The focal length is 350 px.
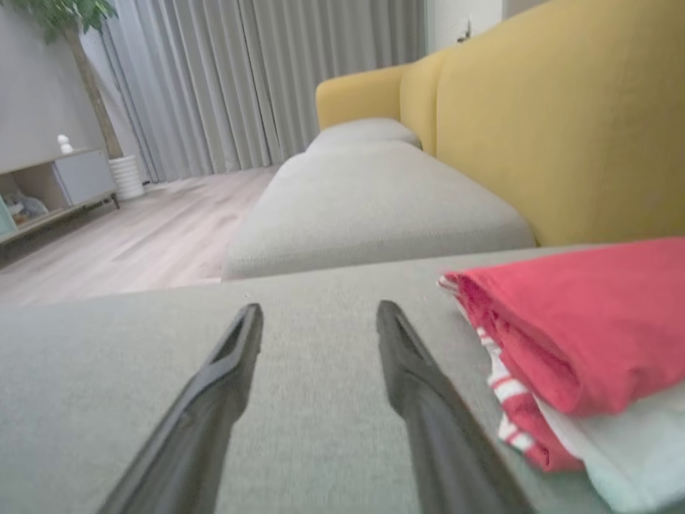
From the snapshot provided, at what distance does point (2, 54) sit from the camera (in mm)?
2219

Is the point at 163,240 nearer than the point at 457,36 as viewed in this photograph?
Yes

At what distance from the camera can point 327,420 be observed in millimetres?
209

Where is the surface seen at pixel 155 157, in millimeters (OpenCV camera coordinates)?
(-1991, -1062, 3663)

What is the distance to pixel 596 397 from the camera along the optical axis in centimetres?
16.2

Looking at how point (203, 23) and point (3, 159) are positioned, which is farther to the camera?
point (203, 23)

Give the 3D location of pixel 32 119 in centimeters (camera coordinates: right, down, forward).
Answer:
(-225.5, -101.2, 240.3)

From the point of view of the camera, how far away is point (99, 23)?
2.570 metres

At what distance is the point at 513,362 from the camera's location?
206 millimetres

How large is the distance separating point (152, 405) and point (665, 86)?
0.640 m

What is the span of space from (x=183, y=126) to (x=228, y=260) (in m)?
3.503

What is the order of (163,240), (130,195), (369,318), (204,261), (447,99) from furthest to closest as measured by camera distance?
(130,195)
(163,240)
(204,261)
(447,99)
(369,318)

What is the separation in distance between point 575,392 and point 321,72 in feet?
11.972

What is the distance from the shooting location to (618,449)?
166 mm

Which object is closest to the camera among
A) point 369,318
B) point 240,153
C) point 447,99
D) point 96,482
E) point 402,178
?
point 96,482

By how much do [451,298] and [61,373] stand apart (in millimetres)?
355

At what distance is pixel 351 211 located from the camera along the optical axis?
67.0 centimetres

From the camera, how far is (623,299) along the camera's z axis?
0.200 metres

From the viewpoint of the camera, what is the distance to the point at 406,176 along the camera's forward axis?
0.840 meters

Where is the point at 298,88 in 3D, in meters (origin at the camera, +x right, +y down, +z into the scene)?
(-0.419, -1.579, 3.405)

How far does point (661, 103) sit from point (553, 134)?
14.9 cm

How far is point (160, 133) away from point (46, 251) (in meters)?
2.041
